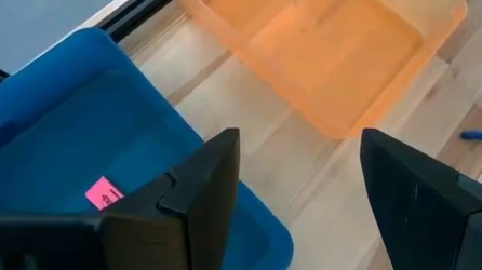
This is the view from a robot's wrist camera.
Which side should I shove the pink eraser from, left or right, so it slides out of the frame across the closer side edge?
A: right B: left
A: right
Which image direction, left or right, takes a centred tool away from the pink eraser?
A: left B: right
B: right
